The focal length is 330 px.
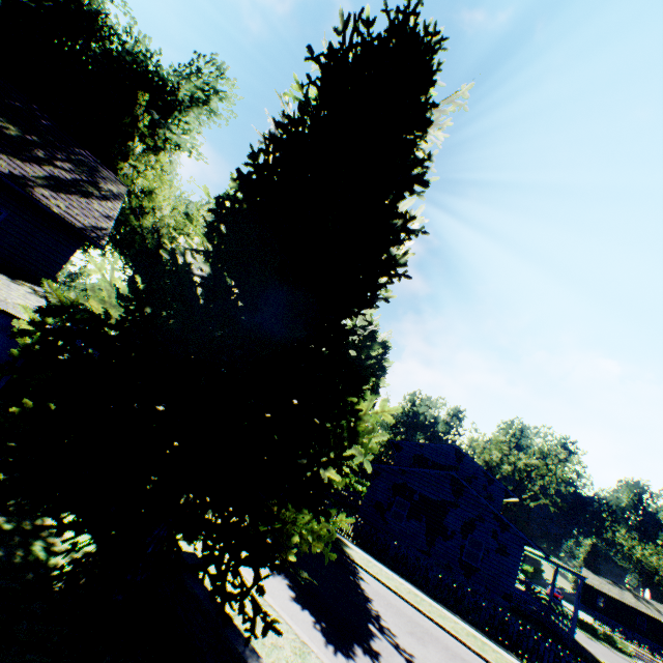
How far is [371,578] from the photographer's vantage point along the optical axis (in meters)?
14.9

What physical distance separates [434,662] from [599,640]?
122ft

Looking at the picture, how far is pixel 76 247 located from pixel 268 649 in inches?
549

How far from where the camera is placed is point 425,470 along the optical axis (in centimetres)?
2356

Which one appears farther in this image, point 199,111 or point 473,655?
point 199,111

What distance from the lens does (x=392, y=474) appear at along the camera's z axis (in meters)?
24.4

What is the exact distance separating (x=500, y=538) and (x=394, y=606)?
1224cm

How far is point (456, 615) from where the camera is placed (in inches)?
607

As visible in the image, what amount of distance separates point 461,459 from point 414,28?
33400mm

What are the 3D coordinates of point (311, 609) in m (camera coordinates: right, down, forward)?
(-0.56, 7.77, 9.26)

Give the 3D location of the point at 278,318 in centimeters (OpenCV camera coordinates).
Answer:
(-82, -20, 512)

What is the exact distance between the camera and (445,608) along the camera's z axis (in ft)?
51.7

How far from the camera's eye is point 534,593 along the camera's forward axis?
30.2 metres

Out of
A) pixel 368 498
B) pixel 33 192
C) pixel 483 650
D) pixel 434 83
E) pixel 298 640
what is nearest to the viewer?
pixel 298 640

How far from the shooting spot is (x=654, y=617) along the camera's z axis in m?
51.8

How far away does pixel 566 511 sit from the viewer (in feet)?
253

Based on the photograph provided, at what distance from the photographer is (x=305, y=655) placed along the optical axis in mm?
6926

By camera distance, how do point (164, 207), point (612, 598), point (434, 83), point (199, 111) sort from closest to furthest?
point (434, 83) < point (164, 207) < point (199, 111) < point (612, 598)

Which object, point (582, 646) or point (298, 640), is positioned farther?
point (582, 646)

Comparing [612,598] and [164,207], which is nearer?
[164,207]

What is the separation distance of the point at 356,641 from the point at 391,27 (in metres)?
16.0

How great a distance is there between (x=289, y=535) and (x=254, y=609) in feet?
4.40

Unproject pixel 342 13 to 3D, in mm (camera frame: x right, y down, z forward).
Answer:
(239, -6974, 7281)
